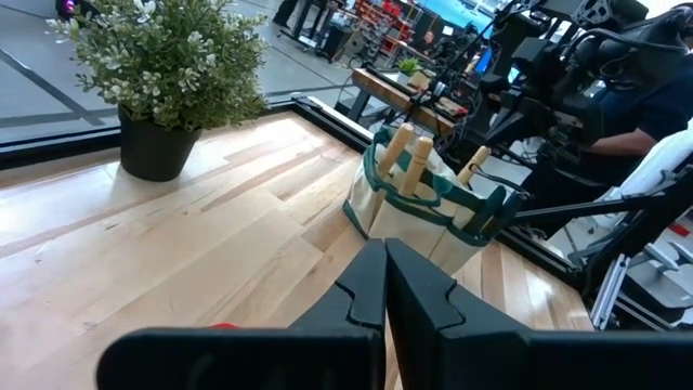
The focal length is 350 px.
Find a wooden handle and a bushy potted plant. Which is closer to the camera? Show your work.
Wooden handle: at (419, 157), depth ≈ 40.1 cm
Bushy potted plant: at (169, 52), depth ≈ 30.5 cm
Comparison: 30.5 < 40.1
Closer: bushy potted plant
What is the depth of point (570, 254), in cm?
83.7
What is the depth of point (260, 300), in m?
0.339
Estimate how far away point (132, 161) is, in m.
0.388
